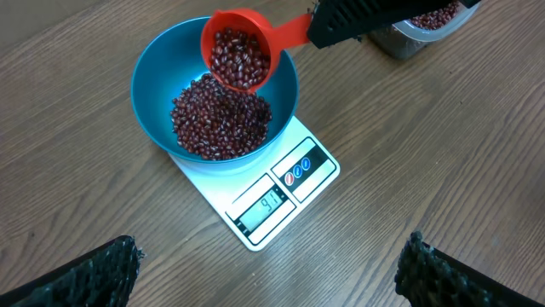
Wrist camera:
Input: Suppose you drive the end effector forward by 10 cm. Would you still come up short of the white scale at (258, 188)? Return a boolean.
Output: true
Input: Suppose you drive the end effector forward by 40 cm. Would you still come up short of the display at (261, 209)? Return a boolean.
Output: false
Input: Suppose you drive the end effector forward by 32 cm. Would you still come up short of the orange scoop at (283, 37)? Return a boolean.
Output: false
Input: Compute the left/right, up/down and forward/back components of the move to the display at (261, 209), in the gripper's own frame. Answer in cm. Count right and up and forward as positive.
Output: (-1.4, -12.9, 19.3)
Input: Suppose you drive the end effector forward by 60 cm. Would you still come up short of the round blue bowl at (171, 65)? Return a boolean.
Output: false
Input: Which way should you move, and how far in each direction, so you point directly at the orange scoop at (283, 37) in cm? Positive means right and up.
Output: (0.7, 6.0)
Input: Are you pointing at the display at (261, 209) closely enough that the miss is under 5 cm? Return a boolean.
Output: false
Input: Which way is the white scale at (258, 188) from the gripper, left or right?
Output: left
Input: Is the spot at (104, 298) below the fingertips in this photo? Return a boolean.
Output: true
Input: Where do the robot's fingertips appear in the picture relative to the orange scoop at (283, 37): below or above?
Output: below
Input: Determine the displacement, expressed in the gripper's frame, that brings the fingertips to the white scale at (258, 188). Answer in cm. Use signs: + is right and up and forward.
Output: (-1.9, -11.0, 20.7)
